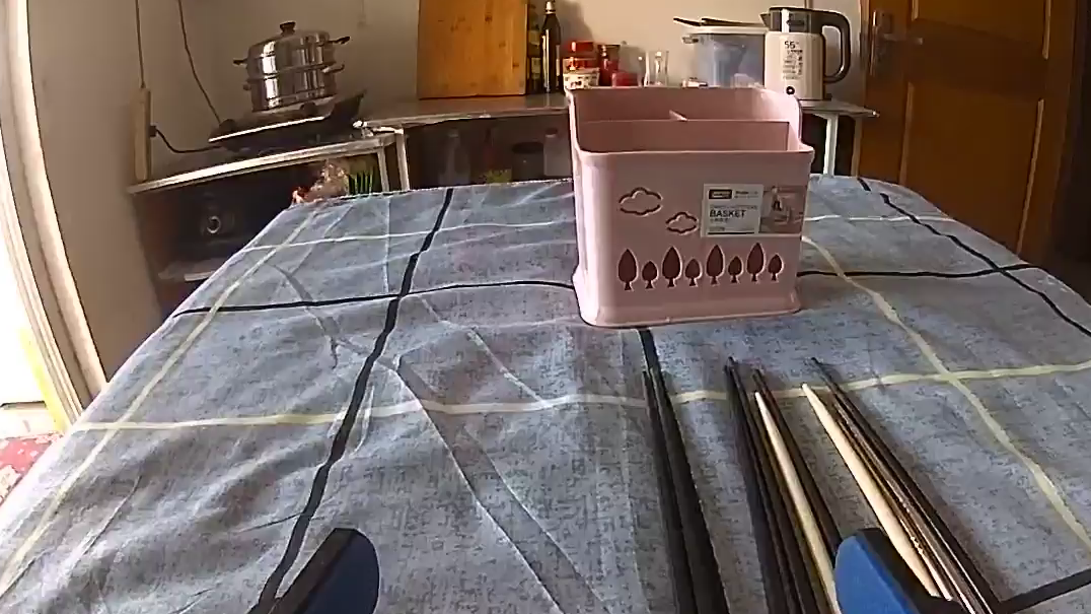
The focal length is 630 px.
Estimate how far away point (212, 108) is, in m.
1.49
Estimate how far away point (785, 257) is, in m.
0.39
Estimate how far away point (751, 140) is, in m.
0.39
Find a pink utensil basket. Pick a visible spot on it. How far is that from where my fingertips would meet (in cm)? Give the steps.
Where the fingertips would meet: pixel (607, 524), depth ≈ 13.1 cm
Pink utensil basket: pixel (691, 215), depth ≈ 36.4 cm
Ahead = object depth - fingertip depth = 36.4 - 13.1 = 23.3 cm
Right of the fingertips ≈ 4.9 cm
Down from the fingertips ≈ -12.2 cm
Total distance = √(ahead² + right² + down²) = √(23.3² + 4.9² + (-12.2)²) = 26.8 cm
